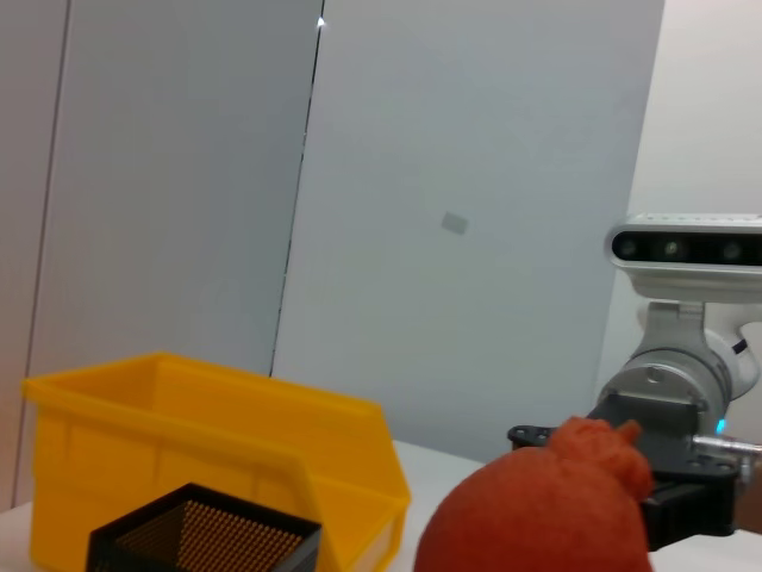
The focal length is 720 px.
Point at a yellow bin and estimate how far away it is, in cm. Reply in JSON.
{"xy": [133, 429], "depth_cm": 42.0}
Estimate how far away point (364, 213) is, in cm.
90.1
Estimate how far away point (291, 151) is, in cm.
86.6
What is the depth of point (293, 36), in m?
0.823
